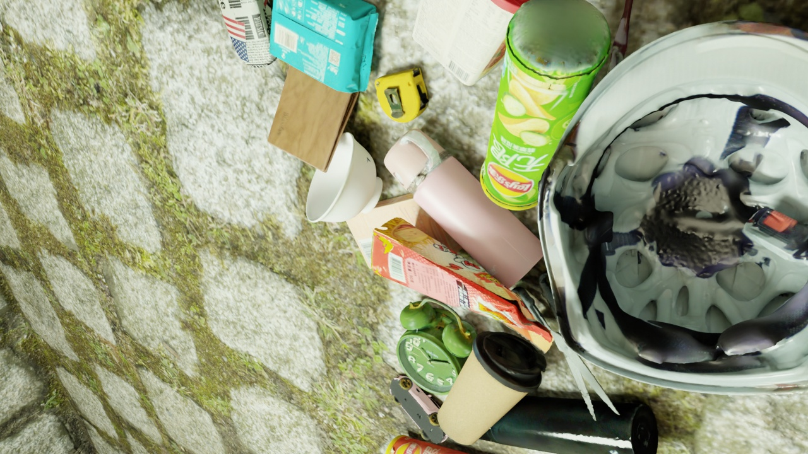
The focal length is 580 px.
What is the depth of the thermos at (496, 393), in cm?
71.4
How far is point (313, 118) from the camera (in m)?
0.703
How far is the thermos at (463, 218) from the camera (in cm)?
62.7
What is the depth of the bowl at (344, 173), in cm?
71.9
